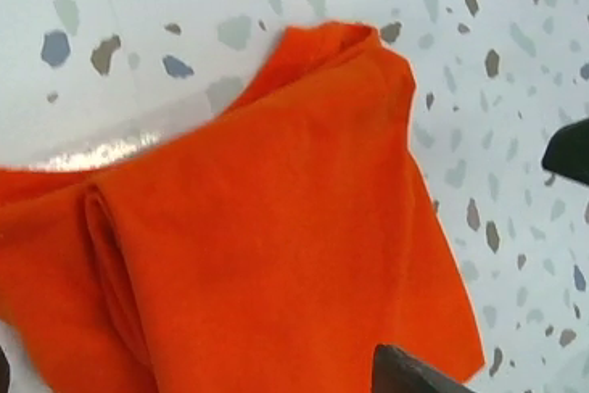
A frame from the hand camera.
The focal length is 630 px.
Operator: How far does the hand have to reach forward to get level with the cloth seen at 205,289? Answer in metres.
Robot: 0.069 m or so.
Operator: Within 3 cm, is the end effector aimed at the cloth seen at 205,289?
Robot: no
